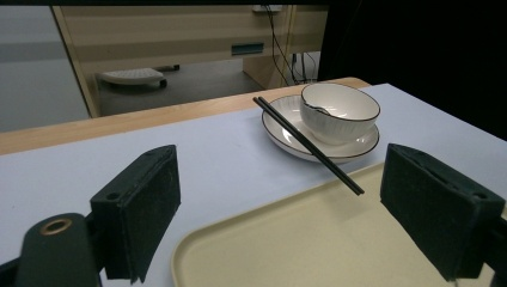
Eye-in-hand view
What distance is the thin black chopstick from the camera at in millimetres? Number only. -> 422
How wide do my fingers need to spread to hold the bowl at pixel x=340, y=110 in millimetres? Number only. -> 110
What is the true 3D distance from the bowl at pixel x=340, y=110 to the thin black chopstick at pixel x=261, y=102 in millimetres? Number only. -> 128
